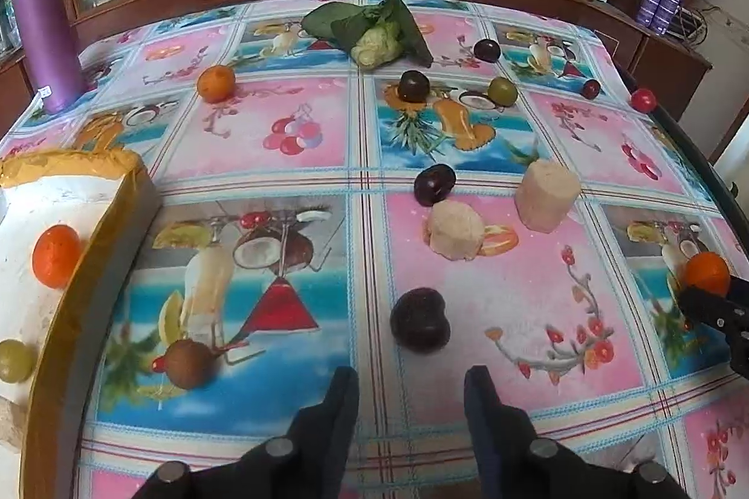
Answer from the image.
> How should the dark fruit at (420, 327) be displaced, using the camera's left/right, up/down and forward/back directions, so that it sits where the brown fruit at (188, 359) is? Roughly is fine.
0.09 m left, 0.01 m down, 0.02 m back.
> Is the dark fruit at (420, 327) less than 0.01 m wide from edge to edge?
No.
